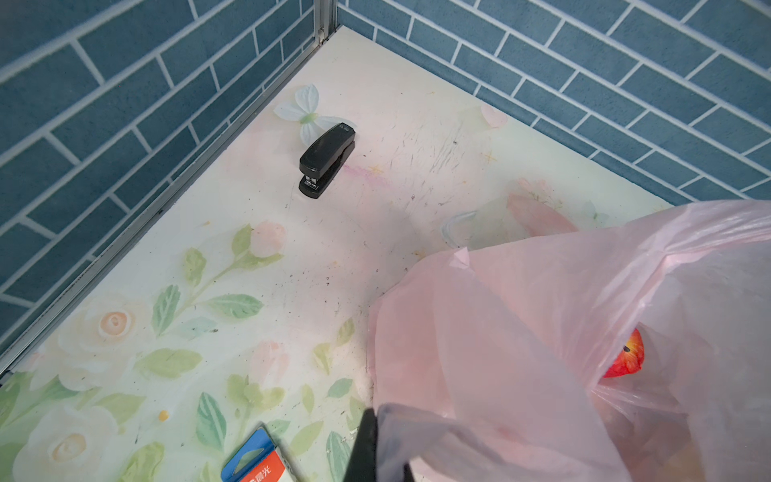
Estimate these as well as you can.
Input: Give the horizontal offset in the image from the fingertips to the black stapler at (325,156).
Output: Left: 2.2 inches
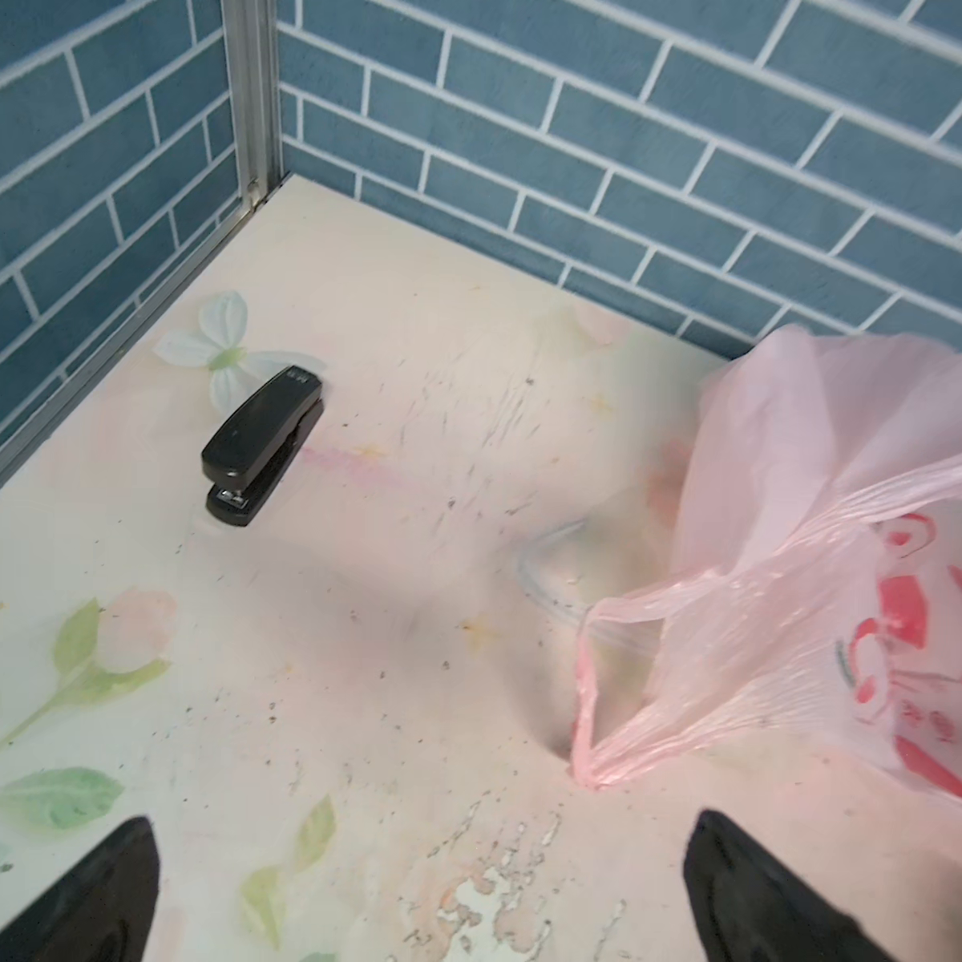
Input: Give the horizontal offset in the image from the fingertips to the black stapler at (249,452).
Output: Left: 3.7 inches
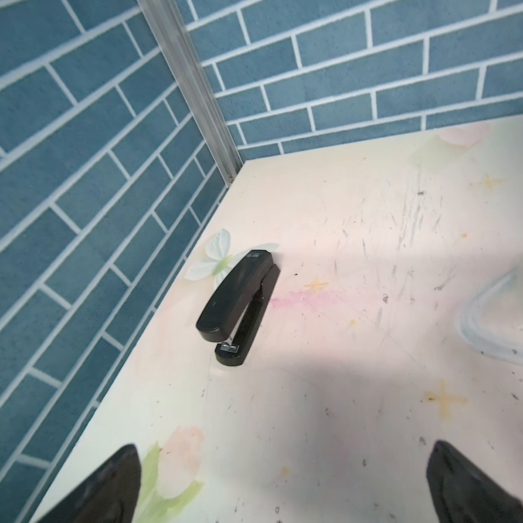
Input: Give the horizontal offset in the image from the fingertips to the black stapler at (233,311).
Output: Left: 1.5 inches
